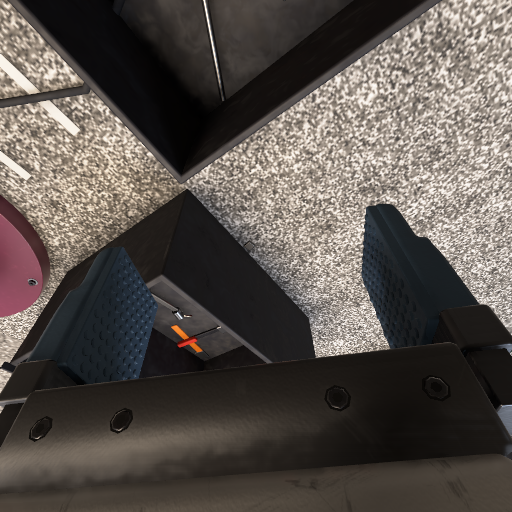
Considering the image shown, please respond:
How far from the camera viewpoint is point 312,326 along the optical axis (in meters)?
1.121

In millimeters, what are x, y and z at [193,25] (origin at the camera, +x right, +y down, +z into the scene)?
(-108, -398, 534)

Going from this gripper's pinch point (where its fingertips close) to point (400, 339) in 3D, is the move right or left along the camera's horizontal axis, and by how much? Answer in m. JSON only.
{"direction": "right", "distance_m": 0.049}

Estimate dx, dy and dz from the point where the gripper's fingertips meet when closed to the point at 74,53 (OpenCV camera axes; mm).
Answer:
(-207, -237, 226)

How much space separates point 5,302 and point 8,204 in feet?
1.160

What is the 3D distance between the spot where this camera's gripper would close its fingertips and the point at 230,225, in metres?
0.699

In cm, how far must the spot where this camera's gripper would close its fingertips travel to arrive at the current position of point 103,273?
5.6

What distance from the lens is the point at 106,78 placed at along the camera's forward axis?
393mm

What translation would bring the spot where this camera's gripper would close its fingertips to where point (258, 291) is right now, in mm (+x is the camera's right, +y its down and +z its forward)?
(10, 92, 691)

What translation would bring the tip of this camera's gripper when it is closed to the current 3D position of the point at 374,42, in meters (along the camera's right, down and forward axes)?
(0.136, -0.242, 0.216)

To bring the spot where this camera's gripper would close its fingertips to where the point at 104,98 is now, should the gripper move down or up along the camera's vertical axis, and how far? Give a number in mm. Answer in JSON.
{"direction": "up", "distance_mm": 195}

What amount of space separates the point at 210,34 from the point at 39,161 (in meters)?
0.473

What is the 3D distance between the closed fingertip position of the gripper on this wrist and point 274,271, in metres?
0.808

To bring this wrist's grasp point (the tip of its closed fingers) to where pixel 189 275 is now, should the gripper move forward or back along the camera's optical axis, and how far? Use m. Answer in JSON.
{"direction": "forward", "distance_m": 0.455}

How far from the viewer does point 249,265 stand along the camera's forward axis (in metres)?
0.850

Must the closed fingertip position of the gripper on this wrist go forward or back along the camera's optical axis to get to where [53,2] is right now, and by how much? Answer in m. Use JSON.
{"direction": "forward", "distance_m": 0.237}

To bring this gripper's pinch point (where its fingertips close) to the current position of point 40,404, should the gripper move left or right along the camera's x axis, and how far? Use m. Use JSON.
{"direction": "left", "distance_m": 0.045}

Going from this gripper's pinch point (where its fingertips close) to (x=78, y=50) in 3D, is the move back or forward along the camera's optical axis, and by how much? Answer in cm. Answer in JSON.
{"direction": "forward", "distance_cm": 23.6}

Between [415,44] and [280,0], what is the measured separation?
0.260 meters

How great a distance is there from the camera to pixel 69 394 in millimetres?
69
